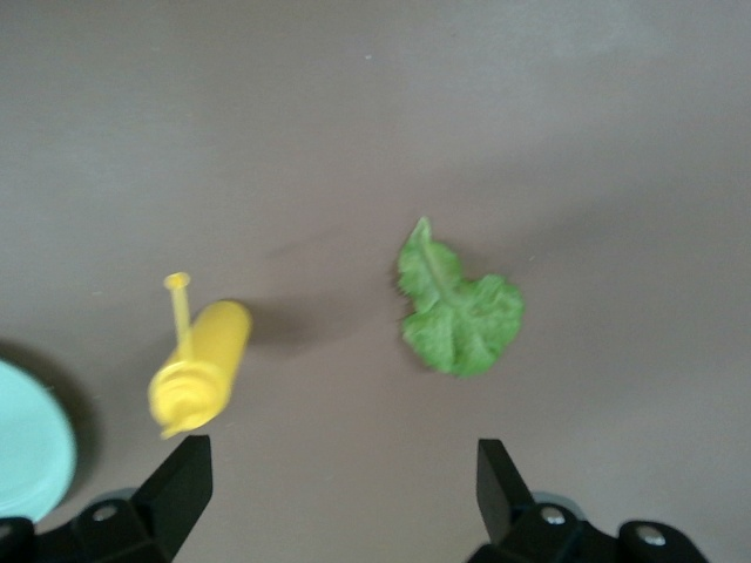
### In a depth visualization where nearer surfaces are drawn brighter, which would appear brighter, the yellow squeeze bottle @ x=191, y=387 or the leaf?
The yellow squeeze bottle

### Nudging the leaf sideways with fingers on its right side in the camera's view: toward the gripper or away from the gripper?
Toward the gripper

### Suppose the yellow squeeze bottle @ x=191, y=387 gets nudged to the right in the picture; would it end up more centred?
Yes

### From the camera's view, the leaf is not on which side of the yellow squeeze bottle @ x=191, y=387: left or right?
Left

